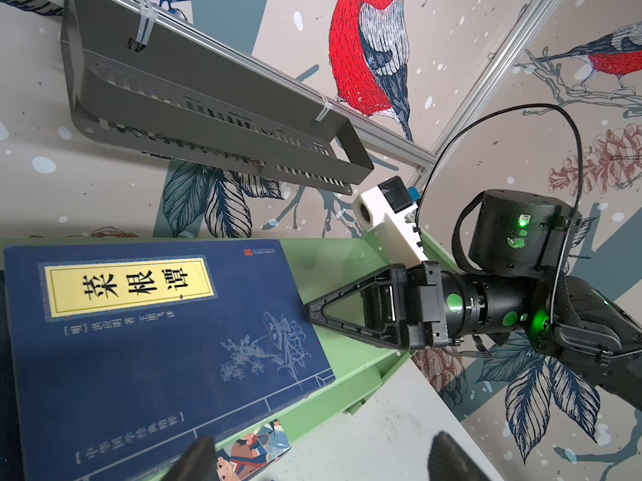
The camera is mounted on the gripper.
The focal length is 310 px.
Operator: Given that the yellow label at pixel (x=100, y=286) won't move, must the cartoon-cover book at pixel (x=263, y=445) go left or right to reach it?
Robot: left
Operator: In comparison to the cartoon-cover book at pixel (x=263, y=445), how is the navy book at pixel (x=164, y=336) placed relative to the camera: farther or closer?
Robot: closer
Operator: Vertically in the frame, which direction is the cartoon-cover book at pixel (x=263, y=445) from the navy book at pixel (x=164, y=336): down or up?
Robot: down
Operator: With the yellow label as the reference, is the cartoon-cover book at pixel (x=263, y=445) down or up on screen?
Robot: down
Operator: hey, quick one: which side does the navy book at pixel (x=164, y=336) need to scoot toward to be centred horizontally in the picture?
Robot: right
